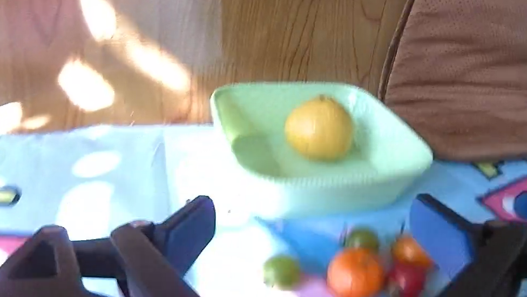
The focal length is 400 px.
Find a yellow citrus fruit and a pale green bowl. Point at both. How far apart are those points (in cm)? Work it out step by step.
Yellow citrus fruit: at (319, 127), depth ~ 37.1 cm
Pale green bowl: at (385, 159), depth ~ 39.6 cm
Difference across the image ~ 7.4 cm
Depth difference = 39.6 - 37.1 = 2.5 cm
Straight-line distance = sqrt(difference across the image**2 + depth difference**2) = sqrt(7.4**2 + 2.5**2) = 7.8 cm
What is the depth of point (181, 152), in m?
0.37
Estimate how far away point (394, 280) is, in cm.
25.3
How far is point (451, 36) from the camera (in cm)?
53.0
